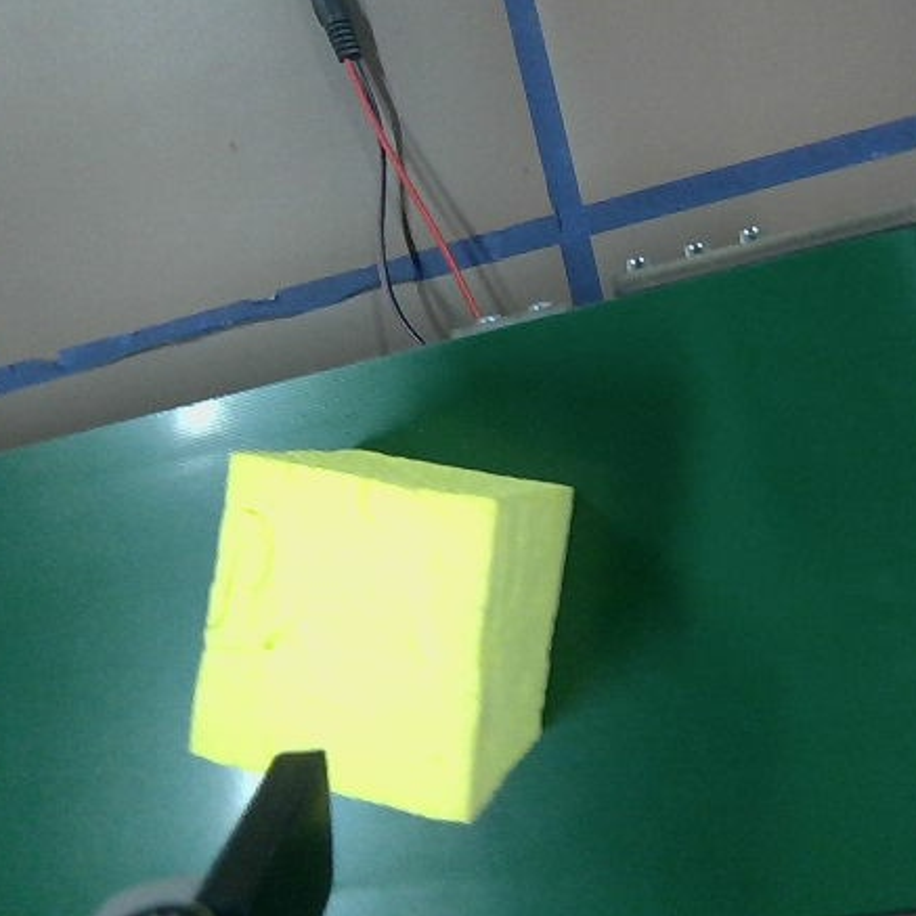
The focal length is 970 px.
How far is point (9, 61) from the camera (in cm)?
36.6
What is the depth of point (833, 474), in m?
0.23
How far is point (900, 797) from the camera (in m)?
0.22
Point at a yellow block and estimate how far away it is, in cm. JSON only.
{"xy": [382, 613], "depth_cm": 18.6}
